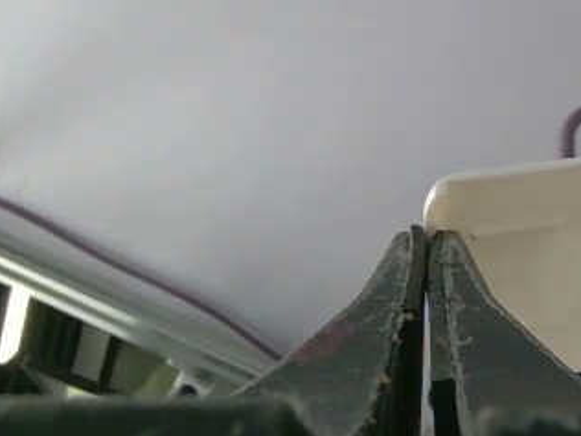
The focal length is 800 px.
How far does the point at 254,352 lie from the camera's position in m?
0.81

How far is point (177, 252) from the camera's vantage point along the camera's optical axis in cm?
80.3

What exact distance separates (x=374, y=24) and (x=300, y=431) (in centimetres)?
61.9

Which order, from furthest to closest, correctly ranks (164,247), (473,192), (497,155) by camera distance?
(164,247), (497,155), (473,192)

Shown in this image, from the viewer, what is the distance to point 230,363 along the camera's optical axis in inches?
31.49

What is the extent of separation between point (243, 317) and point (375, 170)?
216mm

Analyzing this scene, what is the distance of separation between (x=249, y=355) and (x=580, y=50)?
1.405 ft

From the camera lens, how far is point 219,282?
2.624 feet

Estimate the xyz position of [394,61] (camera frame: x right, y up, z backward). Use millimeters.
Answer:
(84, 127, -637)

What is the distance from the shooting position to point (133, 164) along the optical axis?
30.62 inches

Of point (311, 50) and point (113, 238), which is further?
point (113, 238)

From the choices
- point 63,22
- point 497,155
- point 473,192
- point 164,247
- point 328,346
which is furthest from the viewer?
point 164,247

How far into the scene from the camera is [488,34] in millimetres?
597

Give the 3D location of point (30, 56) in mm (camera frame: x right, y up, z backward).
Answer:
(-231, 149, -766)

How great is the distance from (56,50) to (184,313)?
0.899ft

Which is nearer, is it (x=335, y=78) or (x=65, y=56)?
(x=335, y=78)

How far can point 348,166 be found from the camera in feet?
2.28

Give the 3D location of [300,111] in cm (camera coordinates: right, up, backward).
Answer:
(1.0, 9.2, -68.9)

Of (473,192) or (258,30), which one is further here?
(258,30)

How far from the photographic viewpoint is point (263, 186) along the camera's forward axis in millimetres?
735

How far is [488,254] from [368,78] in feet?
1.71

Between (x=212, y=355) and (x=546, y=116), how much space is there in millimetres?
395

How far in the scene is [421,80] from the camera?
63.5 centimetres
